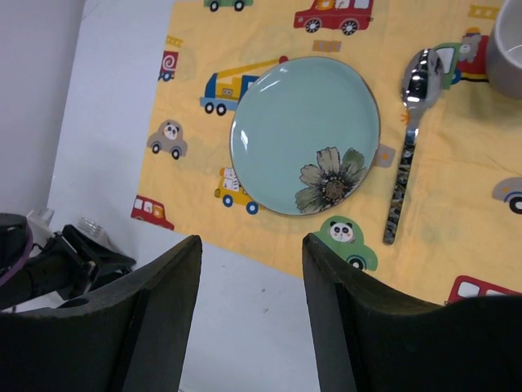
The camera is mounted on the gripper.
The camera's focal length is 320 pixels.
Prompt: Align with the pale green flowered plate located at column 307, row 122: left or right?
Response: right

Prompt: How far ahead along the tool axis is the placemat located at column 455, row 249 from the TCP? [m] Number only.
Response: 0.092

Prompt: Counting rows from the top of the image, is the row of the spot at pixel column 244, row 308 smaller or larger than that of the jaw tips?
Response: larger

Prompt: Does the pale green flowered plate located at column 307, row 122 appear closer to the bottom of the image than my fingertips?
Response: no

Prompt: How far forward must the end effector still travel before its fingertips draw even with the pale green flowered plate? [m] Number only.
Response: 0.254

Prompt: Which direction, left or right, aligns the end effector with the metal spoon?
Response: right

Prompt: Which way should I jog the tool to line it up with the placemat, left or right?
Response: right

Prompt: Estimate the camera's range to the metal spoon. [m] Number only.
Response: 0.337

